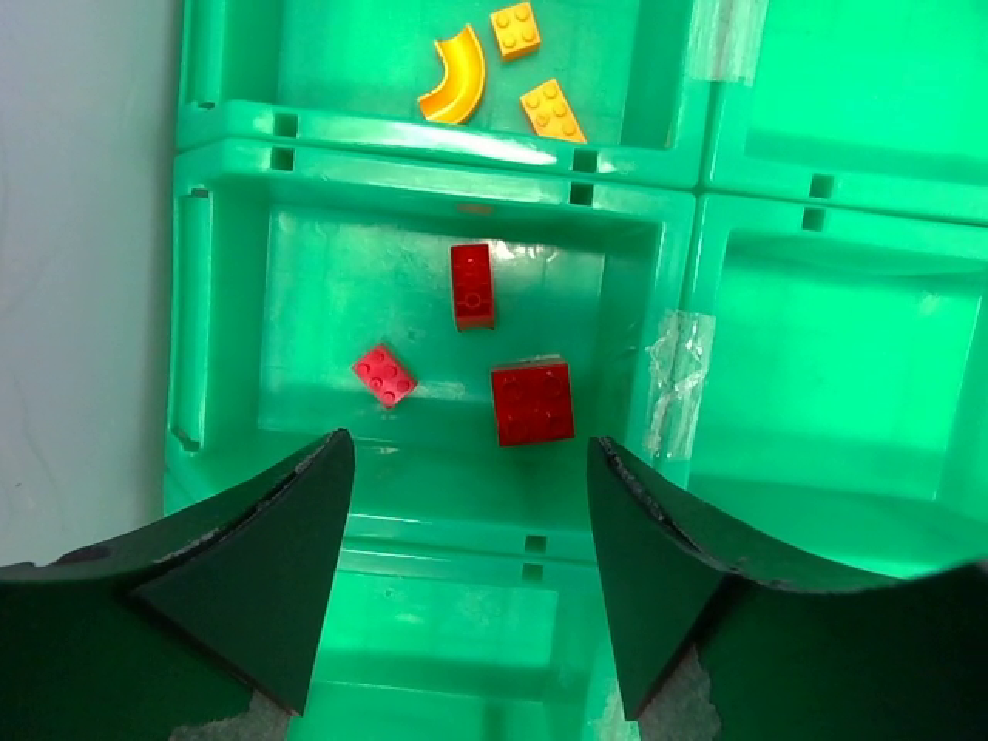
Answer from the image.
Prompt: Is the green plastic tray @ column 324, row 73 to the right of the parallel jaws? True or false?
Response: False

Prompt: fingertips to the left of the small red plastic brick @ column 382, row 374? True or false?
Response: False

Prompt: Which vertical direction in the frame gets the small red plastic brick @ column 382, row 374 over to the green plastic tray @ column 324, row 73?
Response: Up

